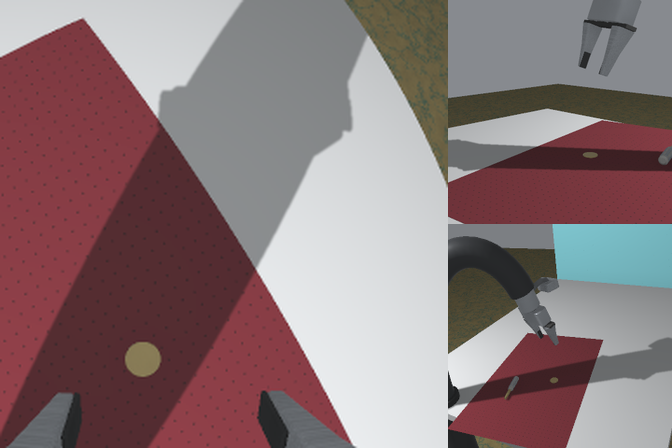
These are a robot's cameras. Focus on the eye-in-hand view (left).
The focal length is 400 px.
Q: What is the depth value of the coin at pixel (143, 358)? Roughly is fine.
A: About 26 cm
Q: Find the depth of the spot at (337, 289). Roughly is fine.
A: About 32 cm
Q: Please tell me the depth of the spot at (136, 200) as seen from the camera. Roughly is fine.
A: About 28 cm
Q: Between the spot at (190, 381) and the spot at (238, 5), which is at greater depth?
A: The spot at (238, 5)
